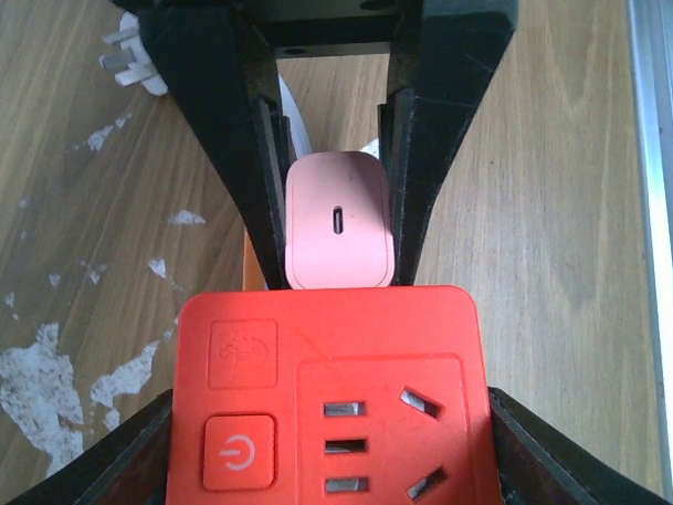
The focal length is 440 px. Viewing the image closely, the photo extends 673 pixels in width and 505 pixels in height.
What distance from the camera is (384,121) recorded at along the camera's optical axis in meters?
0.123

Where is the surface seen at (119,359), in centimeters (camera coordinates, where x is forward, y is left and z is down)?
(16.9, 8.5, 4.2)

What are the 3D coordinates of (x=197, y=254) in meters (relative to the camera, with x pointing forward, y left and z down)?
(0.184, 0.059, 0.001)

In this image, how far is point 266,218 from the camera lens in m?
0.106

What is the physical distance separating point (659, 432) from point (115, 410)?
218mm

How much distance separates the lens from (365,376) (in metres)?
0.080

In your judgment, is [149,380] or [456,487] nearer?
[456,487]

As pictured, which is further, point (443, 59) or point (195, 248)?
point (195, 248)

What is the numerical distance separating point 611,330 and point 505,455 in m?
0.153

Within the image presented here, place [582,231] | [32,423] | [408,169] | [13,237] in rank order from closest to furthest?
[408,169] → [32,423] → [13,237] → [582,231]

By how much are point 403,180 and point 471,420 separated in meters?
0.053

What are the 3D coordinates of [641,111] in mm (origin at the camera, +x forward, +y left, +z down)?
(226, -159, -74)

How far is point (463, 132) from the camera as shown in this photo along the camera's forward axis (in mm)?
95

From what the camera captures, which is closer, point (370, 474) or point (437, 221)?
point (370, 474)

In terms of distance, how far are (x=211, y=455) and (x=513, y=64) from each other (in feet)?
0.771

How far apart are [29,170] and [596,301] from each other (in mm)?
259

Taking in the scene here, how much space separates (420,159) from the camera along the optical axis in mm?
98

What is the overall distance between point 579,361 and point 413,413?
0.453ft

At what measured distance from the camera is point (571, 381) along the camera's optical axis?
0.179 m

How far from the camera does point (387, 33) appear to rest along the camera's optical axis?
11.9cm

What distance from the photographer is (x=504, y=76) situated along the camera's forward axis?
0.226m

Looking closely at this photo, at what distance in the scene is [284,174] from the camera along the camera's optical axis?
121mm

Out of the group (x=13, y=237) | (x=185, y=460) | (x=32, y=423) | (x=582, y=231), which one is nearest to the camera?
(x=185, y=460)
